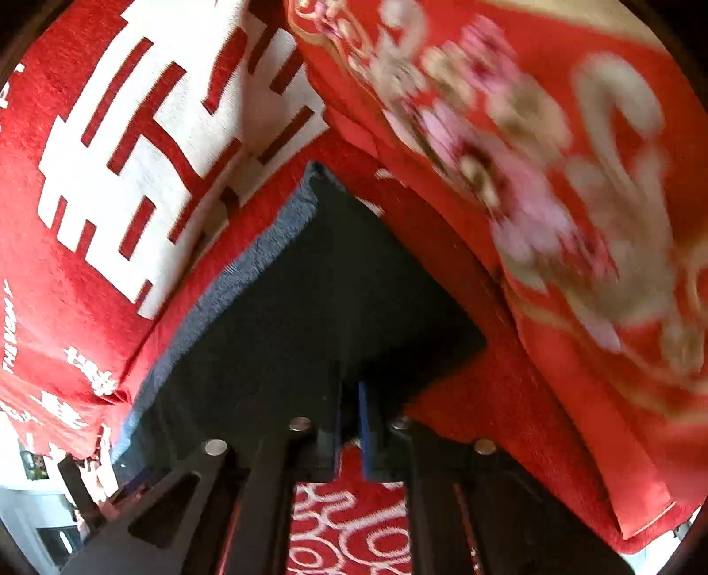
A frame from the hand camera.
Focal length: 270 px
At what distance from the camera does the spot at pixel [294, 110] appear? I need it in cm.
Roughly 20.9 centimeters from the viewpoint.
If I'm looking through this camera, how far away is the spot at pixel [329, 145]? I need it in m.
It's roughly 0.210 meters from the lens.
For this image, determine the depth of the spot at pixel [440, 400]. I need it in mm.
Roughly 128 millimeters from the viewpoint.
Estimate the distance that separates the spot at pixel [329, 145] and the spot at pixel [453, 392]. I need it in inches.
Just about 8.4 inches.
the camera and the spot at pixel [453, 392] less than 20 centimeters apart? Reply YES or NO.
YES
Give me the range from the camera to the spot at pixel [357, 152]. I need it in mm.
Roughly 190 millimeters.
